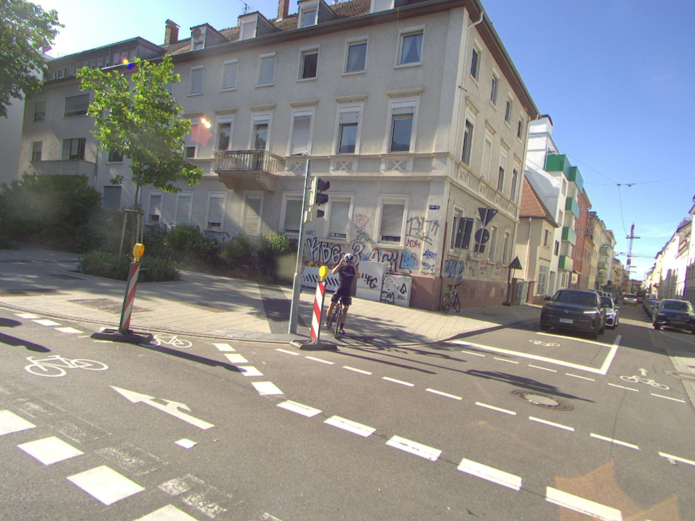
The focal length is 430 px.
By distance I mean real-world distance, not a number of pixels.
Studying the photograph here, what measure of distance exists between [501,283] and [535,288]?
10107mm

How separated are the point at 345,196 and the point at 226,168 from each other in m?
7.45

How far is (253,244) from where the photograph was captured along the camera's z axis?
20425mm

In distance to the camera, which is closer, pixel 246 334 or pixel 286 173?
pixel 246 334

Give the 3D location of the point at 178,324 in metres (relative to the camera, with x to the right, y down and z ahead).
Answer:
(-3.27, 1.21, 8.22)

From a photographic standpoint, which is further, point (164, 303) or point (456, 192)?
point (456, 192)

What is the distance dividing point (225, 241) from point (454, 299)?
478 inches

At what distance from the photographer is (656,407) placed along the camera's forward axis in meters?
6.87

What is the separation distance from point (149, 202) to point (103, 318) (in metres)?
19.6

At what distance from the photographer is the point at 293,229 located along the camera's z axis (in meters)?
20.6

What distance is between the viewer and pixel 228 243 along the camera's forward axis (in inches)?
798

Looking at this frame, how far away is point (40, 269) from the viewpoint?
14.0m

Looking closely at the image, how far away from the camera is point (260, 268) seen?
19.3 m

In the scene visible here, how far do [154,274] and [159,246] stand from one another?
29.9ft

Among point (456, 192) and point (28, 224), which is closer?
point (456, 192)

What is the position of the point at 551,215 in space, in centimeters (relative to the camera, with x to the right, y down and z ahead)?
(1818, -384, 3861)

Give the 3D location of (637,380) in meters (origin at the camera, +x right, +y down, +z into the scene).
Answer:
(6.01, 2.39, 8.92)

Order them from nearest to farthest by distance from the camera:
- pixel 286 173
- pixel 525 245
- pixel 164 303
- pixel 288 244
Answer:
pixel 164 303
pixel 288 244
pixel 286 173
pixel 525 245

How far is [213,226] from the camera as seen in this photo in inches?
914

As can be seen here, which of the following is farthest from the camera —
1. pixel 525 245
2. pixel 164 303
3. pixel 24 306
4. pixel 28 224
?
pixel 525 245

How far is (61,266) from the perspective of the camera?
1592 cm

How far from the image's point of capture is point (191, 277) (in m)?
17.7

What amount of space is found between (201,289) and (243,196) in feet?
29.6
